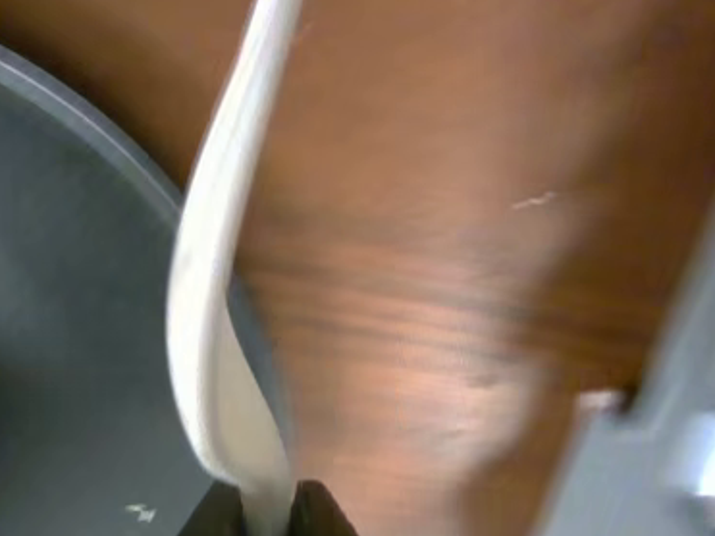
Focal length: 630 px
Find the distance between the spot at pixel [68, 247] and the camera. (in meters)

It's roughly 0.241 meters from the lens.

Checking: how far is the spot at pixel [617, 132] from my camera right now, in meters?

I'd say 0.244 meters.

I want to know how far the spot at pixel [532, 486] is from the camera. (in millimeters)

Roughly 296 millimeters from the viewpoint.

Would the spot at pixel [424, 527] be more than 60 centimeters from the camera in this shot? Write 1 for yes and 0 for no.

0

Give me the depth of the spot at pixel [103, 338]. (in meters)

That's 0.256 meters.

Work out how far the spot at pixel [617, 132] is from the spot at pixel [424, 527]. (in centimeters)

Close to 19.2 centimeters.

